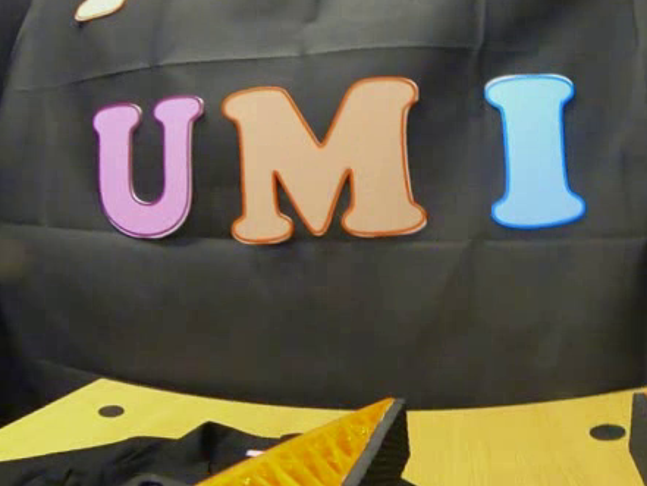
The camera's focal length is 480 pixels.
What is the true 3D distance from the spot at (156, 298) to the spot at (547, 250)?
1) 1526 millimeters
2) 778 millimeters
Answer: 2
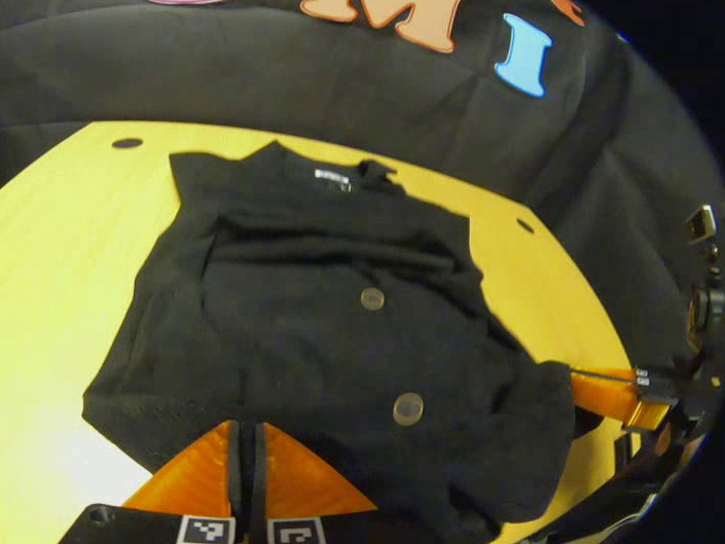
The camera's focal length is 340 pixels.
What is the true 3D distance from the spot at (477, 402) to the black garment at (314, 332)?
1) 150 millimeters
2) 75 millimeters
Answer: 1
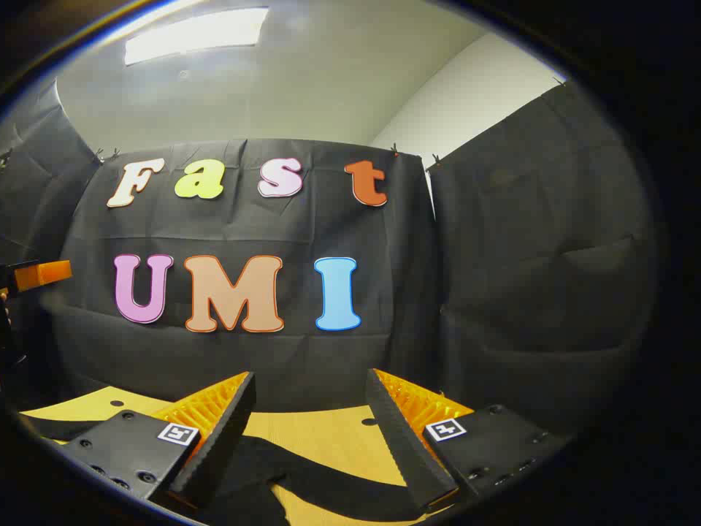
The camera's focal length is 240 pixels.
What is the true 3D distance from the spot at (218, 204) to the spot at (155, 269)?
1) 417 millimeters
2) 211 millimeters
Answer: 1
